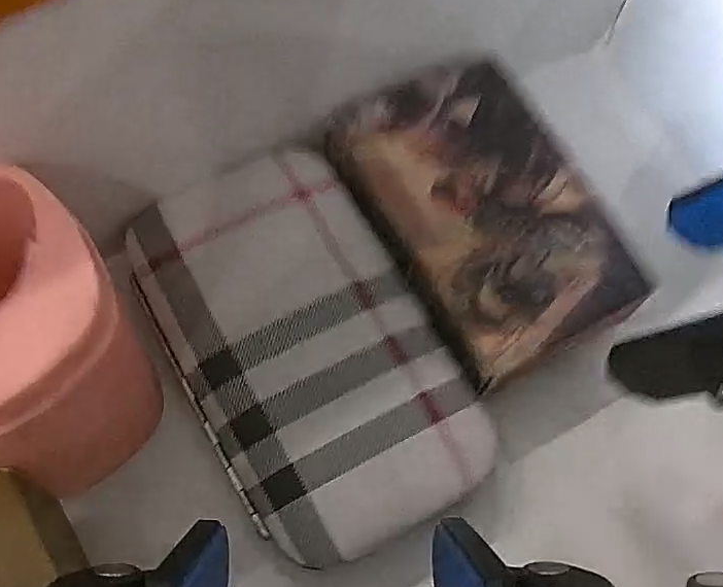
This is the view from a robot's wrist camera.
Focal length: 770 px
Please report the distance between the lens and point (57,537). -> About 15.3 centimeters from the camera.
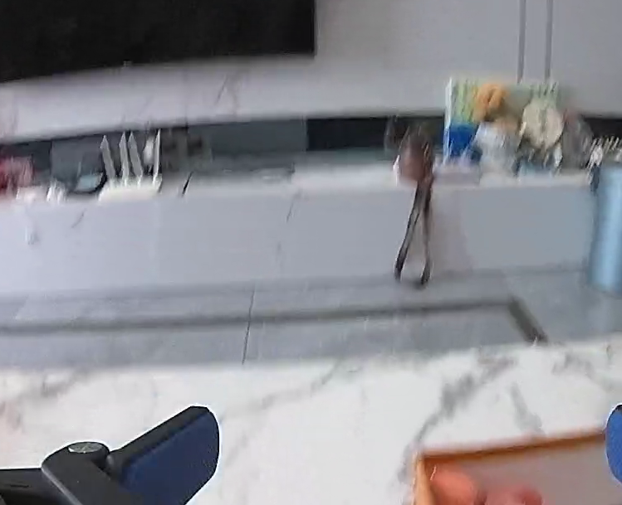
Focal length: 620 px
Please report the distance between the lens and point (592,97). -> About 192.9 centimeters from the camera.
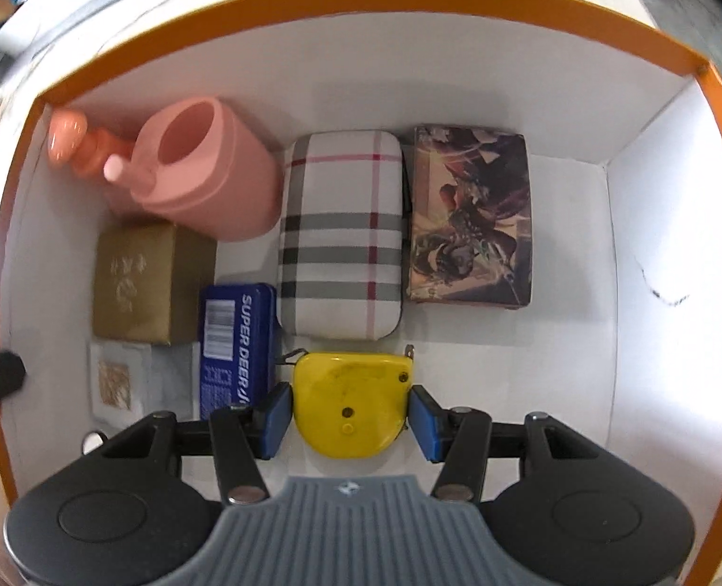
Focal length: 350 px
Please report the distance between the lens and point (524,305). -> About 15.0 centimeters from the camera.
